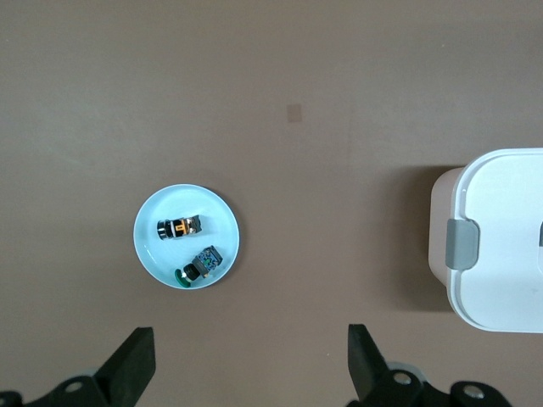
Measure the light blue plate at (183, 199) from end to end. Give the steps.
True size ~ 18.5 cm
Opposite edges: (148, 199), (224, 274)
Apparent size = sqrt((224 - 148)**2 + (274 - 199)**2) = 107 px
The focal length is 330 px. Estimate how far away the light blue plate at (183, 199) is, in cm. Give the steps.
Distance from the camera = focal length * true size / apparent size = 330 * 18.5 / 107 = 57.1 cm
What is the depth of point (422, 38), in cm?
53.0
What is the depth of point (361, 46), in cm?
53.5
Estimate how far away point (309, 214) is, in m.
0.569
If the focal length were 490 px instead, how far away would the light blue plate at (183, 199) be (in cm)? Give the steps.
Distance from the camera = focal length * true size / apparent size = 490 * 18.5 / 107 = 84.7 cm
